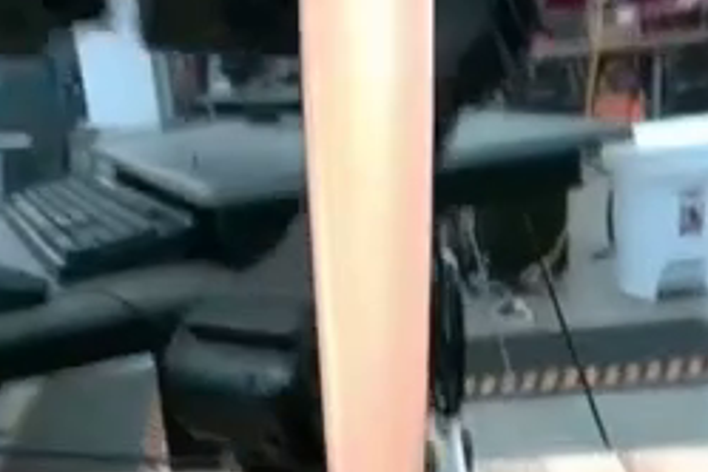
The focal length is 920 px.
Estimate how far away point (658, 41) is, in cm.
495.0
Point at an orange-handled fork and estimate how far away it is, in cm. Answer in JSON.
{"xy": [365, 189], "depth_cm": 8.9}
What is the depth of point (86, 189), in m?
1.236
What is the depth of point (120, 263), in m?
0.916
